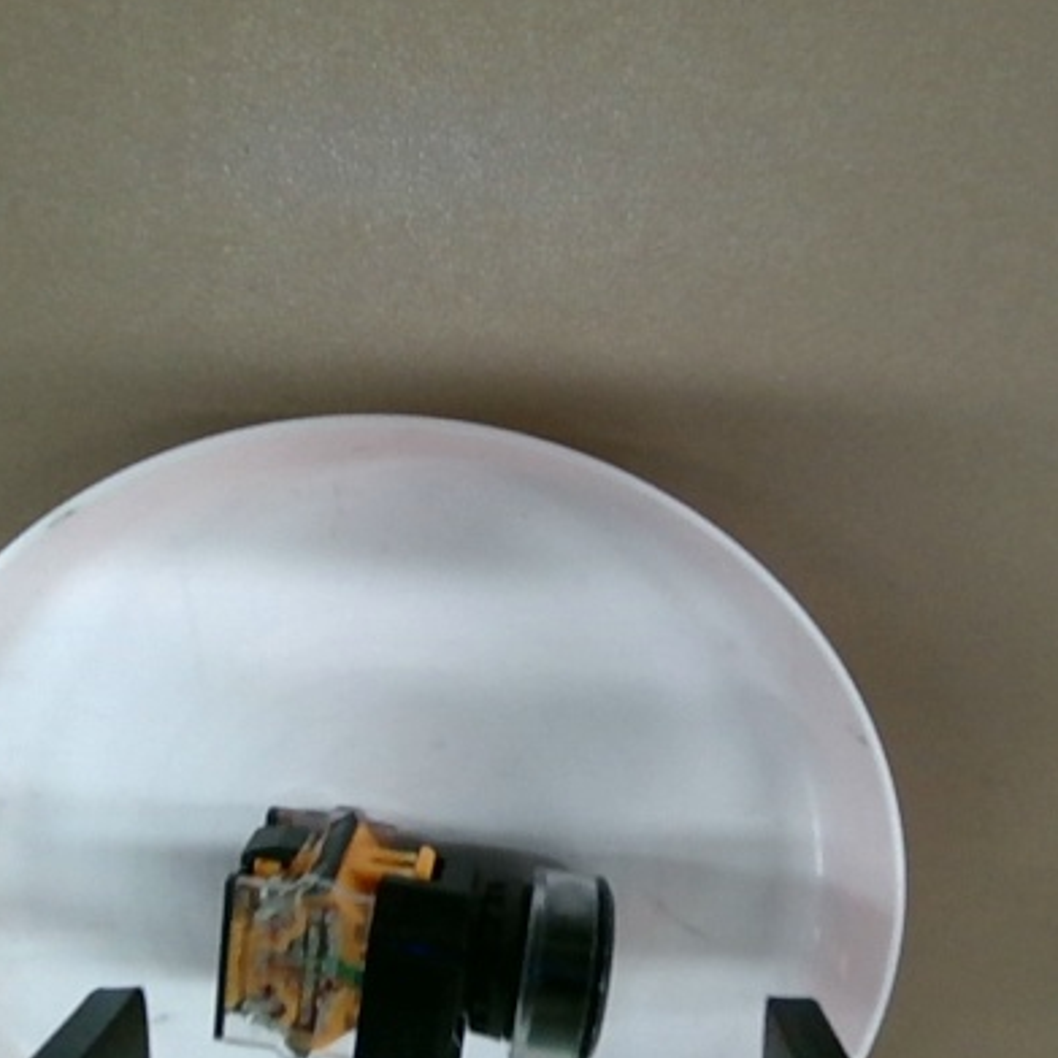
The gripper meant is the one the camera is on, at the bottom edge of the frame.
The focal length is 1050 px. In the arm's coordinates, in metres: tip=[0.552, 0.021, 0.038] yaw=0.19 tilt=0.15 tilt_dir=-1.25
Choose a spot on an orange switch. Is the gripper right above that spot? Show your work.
Orange switch: at (404, 943)
Going straight down, the gripper lands at: (467, 970)
Gap right in the image ≈ -0.010 m
Gap up in the image ≈ 0.005 m
Image right, in the arm's axes = (cos(yaw), sin(yaw)) = (cos(0.19), sin(0.19)) = (0.982, 0.189)
Image up, in the arm's axes = (-sin(yaw), cos(yaw)) = (-0.189, 0.982)
Move = gap right × image right + gap up × image up = -0.010 × (0.982, 0.189) + 0.005 × (-0.189, 0.982) = (-0.011, 0.003) m
Target = tip + move = (0.552, 0.021) + (-0.011, 0.003) = (0.541, 0.024) m
Length of the move = √((-0.011)² + 0.003²) = 0.011 m
Lined up (within 0.02 m)? 0.011 < 0.02, so yes
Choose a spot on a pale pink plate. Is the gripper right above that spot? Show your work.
Pale pink plate: at (382, 607)
Going straight down, the gripper lands at: (467, 970)
Gap right in the image ≈ -0.013 m
Gap up in the image ≈ 0.058 m
Image right, in the arm's axes = (cos(yaw), sin(yaw)) = (cos(0.19), sin(0.19)) = (0.982, 0.189)
Image up, in the arm's axes = (-sin(yaw), cos(yaw)) = (-0.189, 0.982)
Move = gap right × image right + gap up × image up = -0.013 × (0.982, 0.189) + 0.058 × (-0.189, 0.982) = (-0.024, 0.054) m
Target = tip + move = (0.552, 0.021) + (-0.024, 0.054) = (0.528, 0.075) m
Length of the move = √((-0.024)² + 0.054²) = 0.059 m
Lined up (within 0.02 m)? 0.059 ≥ 0.02, so no
